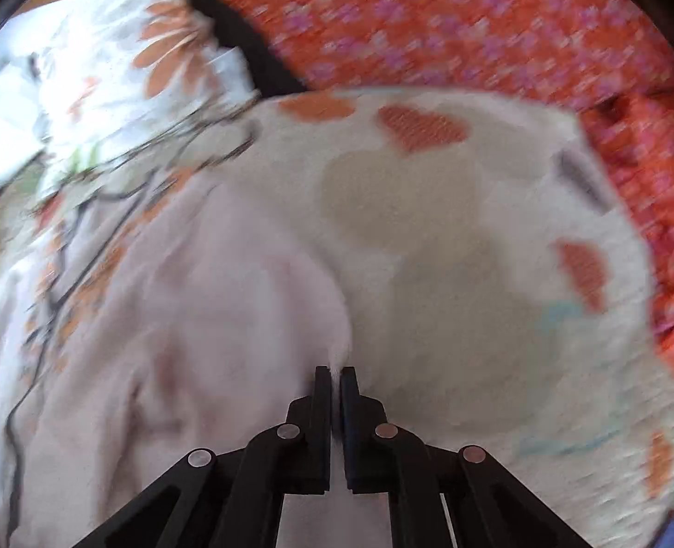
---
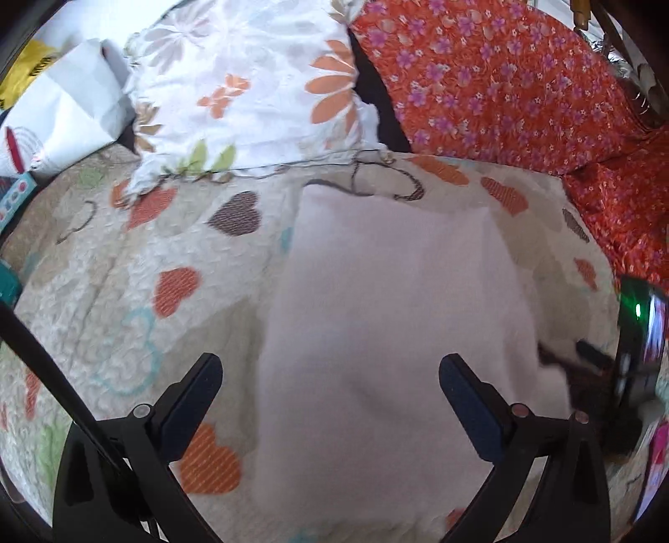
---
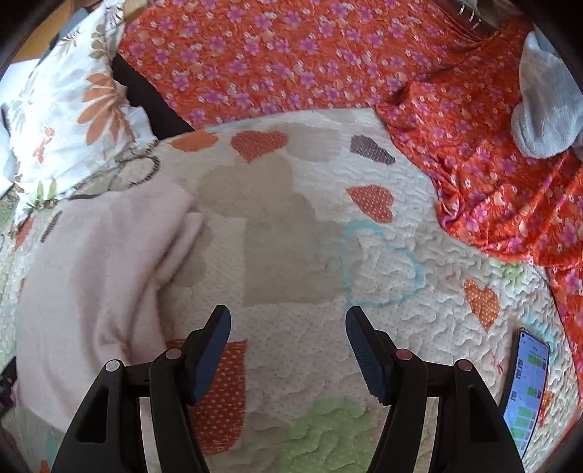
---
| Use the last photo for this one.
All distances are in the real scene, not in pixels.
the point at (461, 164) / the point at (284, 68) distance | 0.345 metres |
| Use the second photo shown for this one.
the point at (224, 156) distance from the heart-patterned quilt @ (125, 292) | 0.231 metres |
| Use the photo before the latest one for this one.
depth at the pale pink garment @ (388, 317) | 0.155 metres |
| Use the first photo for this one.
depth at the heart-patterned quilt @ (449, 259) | 0.157 metres |
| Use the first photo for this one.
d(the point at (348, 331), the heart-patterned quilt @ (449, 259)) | 0.074 metres |
